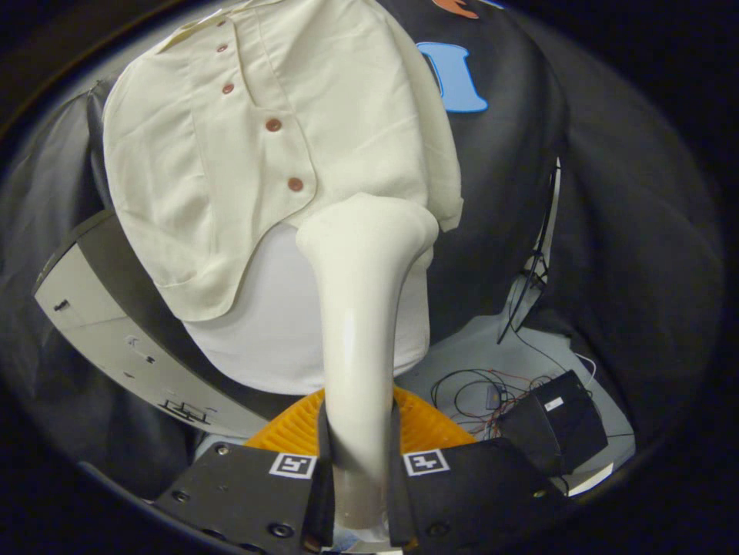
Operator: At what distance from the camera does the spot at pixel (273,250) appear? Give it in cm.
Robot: Looks like 26.0 centimeters.
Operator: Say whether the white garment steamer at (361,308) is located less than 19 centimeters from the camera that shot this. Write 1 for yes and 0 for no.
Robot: 1
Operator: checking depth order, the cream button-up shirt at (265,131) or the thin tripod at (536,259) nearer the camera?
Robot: Looks like the cream button-up shirt.
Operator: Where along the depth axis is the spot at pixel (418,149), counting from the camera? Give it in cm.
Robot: The camera is 22.8 centimeters from the spot at pixel (418,149).
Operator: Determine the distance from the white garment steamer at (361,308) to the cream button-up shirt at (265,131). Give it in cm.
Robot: That's roughly 21.4 centimeters.
